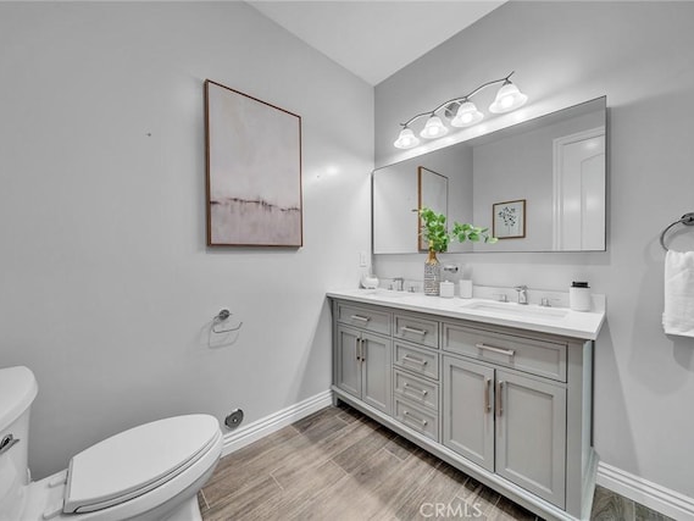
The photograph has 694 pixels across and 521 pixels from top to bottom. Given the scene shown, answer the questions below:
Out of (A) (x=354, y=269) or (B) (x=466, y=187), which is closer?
(B) (x=466, y=187)

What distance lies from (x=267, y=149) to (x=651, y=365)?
2215 mm

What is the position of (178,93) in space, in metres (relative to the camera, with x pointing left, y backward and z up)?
(0.86, -1.46, 0.85)

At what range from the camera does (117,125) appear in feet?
4.22

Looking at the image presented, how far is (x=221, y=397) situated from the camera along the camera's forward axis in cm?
163

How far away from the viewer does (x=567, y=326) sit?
42.9 inches

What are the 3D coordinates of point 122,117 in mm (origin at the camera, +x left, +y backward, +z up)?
(1016, -1298, 645)

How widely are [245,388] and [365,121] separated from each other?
2194 millimetres

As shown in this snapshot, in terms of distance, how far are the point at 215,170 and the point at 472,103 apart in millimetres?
1586

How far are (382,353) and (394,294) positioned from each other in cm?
48

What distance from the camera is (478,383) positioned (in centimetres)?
136

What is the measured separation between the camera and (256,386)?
178 cm

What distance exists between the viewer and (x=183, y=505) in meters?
1.12

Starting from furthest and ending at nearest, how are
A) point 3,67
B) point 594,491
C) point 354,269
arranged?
point 354,269 → point 594,491 → point 3,67

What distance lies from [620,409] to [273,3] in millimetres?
2843

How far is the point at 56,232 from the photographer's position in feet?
3.79

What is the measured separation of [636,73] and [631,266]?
2.87 feet

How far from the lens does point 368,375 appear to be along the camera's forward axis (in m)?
1.88

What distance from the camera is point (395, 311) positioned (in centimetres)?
170

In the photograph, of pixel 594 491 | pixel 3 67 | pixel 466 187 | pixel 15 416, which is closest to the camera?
pixel 15 416

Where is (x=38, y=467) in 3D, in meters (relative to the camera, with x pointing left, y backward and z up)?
(1.22, -1.13, -0.82)

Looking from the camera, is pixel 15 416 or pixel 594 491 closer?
pixel 15 416

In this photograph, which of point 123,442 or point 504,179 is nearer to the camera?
point 123,442
